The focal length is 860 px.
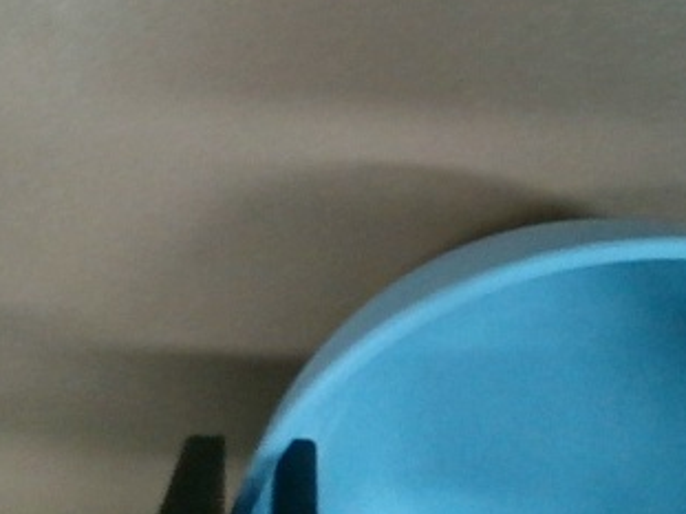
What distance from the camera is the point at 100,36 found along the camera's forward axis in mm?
164

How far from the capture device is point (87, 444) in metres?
0.199

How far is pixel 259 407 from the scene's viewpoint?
19.6cm

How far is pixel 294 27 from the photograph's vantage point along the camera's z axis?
0.165m

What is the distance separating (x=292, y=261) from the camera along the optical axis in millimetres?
184

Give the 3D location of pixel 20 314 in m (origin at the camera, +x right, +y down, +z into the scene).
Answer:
(-0.071, 0.013, 0.186)

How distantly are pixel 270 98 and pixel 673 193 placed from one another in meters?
0.086

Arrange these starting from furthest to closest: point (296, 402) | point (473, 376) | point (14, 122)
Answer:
1. point (473, 376)
2. point (14, 122)
3. point (296, 402)

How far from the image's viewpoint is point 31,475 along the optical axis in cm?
20.1

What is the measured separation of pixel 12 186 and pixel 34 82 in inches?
0.90

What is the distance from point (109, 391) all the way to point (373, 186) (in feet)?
0.250

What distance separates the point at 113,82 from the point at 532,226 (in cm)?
9.0

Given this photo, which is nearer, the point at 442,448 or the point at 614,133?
the point at 614,133

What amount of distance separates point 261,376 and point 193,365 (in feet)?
0.051

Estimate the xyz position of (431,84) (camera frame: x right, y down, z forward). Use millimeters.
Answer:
(17, -35, 171)

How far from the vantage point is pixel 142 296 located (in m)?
0.185

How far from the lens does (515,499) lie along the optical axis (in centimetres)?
20.2

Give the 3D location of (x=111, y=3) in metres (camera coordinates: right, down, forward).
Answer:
(-0.045, -0.050, 0.162)

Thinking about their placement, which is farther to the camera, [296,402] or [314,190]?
[314,190]

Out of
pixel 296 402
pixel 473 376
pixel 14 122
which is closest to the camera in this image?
pixel 296 402

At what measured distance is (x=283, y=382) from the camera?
7.65 inches
